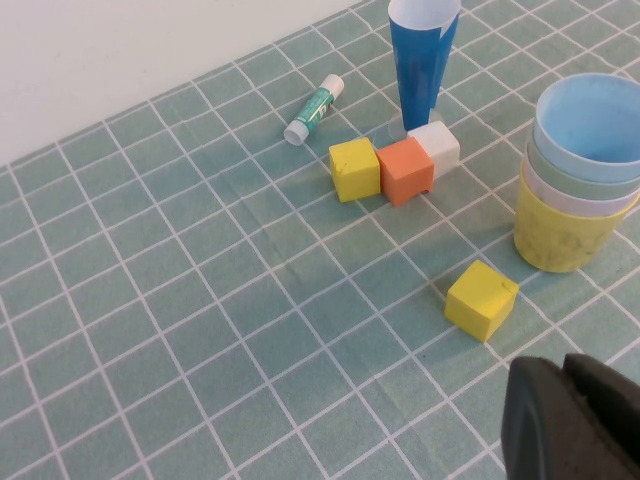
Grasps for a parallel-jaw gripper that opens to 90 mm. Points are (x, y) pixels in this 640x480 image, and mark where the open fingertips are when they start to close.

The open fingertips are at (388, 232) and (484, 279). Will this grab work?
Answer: No

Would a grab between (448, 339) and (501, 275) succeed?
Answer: No

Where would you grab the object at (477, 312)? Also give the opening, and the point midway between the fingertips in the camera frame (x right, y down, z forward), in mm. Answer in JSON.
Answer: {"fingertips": [[445, 285], [513, 332]], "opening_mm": 58, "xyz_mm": [113, 44, 441]}

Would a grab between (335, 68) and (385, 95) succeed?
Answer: No

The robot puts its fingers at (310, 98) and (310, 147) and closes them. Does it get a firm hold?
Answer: No

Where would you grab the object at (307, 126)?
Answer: [[296, 103], [338, 129]]

